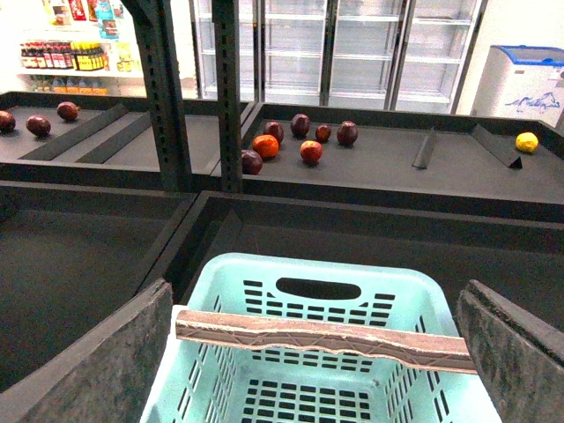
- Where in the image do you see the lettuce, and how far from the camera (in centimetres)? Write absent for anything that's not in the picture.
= absent
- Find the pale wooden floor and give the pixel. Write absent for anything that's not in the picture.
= absent
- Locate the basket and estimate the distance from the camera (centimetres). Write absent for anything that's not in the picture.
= 309,264, 44.7 cm
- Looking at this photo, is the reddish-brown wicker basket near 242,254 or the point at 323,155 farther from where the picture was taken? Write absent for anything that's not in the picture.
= absent
